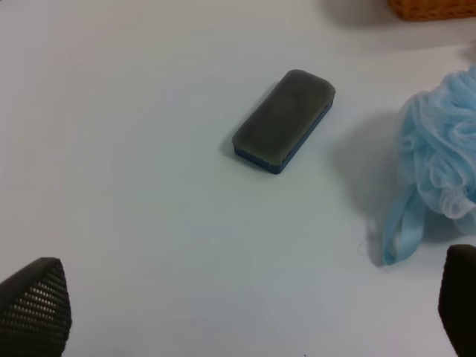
### Tell me whether the jaws would still fall short of the grey eraser at pixel (283, 120) once pushed 100 mm along their axis. Yes or no?
yes

### Could you tell me how far to the left or right the grey eraser at pixel (283, 120) is from the fingers? In millimetres, please.
right by 33

